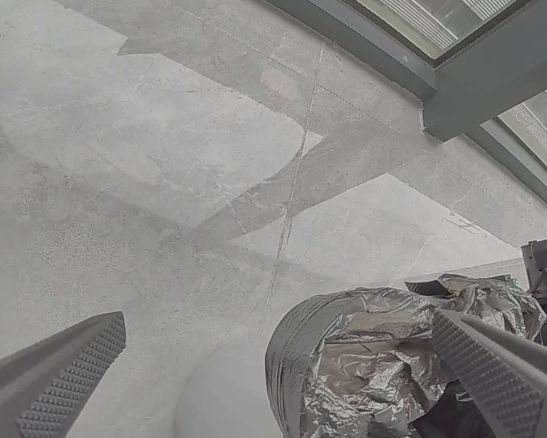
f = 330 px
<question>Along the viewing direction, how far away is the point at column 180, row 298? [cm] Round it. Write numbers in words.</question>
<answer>thirty-three centimetres</answer>
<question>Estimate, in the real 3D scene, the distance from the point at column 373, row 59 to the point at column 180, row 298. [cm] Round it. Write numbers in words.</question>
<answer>fifty-three centimetres</answer>
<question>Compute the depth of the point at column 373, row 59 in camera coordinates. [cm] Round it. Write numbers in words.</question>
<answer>fifty-six centimetres</answer>
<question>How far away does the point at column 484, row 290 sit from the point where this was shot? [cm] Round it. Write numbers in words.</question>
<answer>seventeen centimetres</answer>
